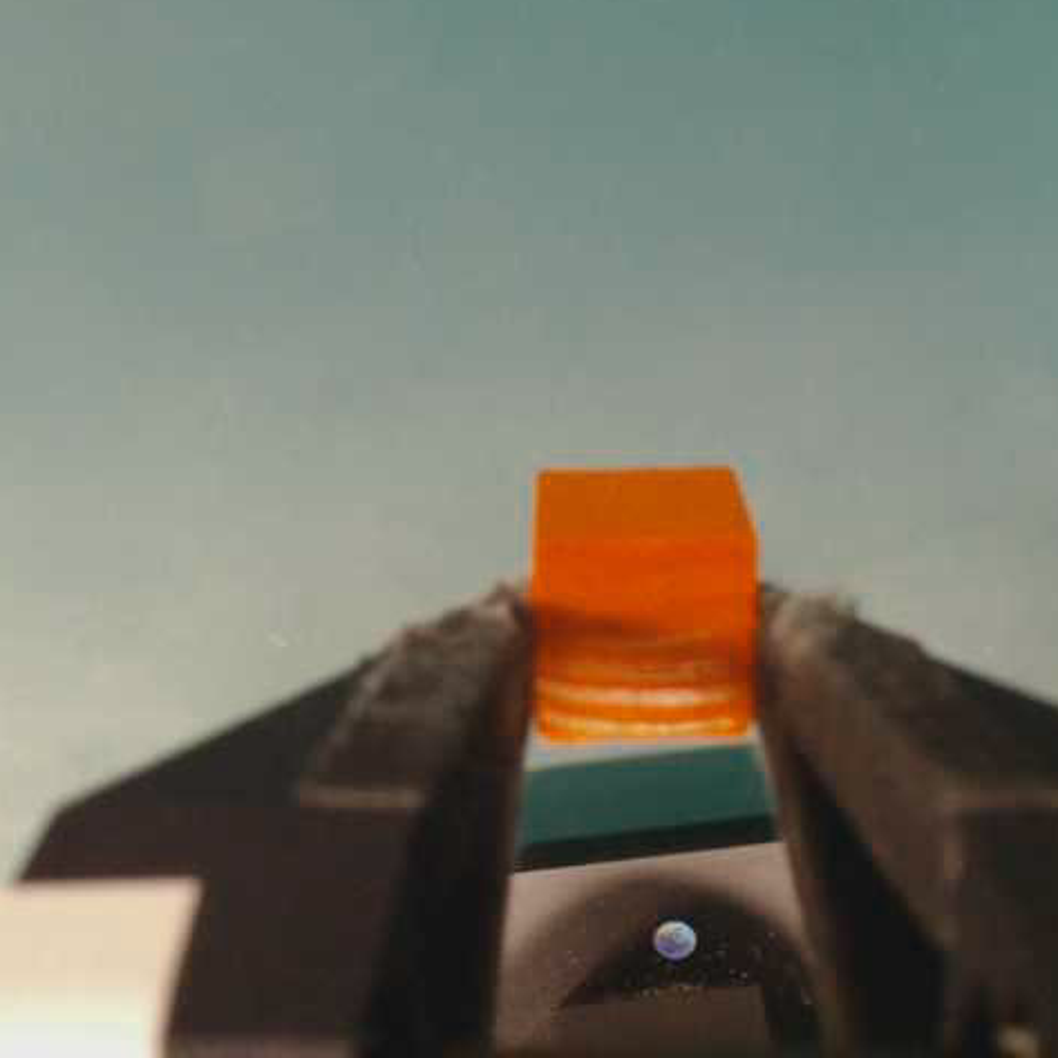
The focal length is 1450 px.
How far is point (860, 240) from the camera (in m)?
0.298
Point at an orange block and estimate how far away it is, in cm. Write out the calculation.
Position in the image: (643, 553)
Edge pixels: (533, 605), (754, 601)
Size in the image = sqrt((754 - 533)^2 + (605 - 601)^2) = 221 px
Real size ≈ 2.2 cm
Distance = focal length * real size / size in the image = 1450 * 2.2 / 221 = 14.4 cm
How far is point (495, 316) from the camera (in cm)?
30.3
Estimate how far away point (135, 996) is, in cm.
7.7
